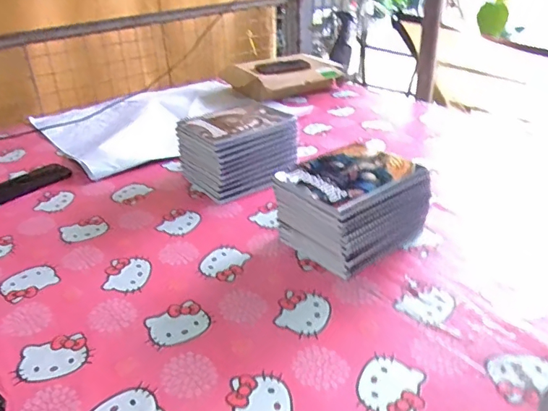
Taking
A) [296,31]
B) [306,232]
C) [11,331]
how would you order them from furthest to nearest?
1. [296,31]
2. [306,232]
3. [11,331]

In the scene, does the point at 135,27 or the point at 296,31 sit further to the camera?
the point at 296,31

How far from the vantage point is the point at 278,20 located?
2041 mm

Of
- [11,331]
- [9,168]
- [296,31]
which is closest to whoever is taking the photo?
[11,331]

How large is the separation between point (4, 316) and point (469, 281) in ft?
2.16

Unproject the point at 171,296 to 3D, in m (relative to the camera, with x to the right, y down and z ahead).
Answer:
(-0.146, 0.130, 0.702)

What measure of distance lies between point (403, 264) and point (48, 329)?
0.51 m

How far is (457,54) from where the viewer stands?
1.88 meters

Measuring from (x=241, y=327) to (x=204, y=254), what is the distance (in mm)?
189

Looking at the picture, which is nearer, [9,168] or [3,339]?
[3,339]

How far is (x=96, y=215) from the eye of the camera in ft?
2.97

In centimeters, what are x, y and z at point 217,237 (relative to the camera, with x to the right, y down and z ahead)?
(-9.5, 5.4, 82.4)

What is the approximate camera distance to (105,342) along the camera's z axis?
2.061 feet

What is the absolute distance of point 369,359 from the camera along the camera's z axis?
58.8cm

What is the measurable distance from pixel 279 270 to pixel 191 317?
0.507ft

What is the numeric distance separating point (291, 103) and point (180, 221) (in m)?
0.71

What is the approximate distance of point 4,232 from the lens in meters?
0.88

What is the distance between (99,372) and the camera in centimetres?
58.2

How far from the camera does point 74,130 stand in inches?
50.80

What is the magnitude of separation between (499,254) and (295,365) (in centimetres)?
41.6

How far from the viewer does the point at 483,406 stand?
52.0 cm

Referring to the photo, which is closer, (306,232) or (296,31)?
(306,232)

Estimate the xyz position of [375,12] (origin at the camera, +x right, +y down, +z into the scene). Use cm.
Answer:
(45.6, -86.6, 220.9)
